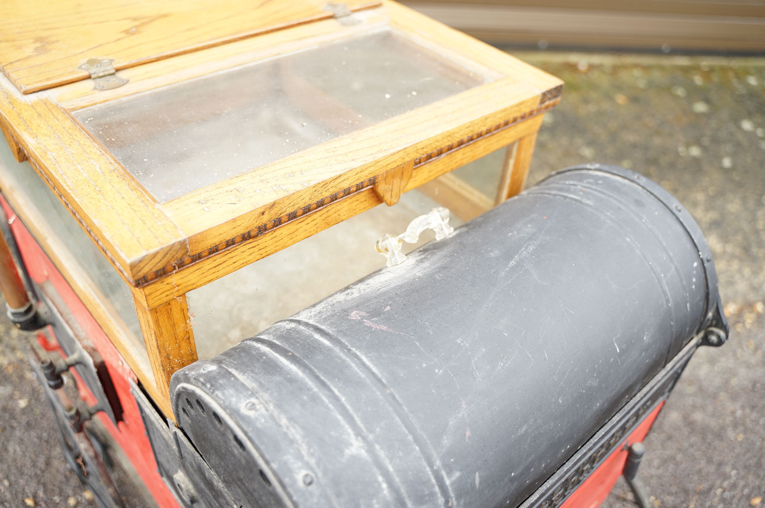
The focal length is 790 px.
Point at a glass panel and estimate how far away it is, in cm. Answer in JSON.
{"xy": [269, 109], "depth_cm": 96.6}
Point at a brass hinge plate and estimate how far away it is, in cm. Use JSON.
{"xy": [102, 73], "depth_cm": 95.6}
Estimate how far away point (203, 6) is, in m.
1.125
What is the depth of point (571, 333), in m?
0.845
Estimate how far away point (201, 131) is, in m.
0.918
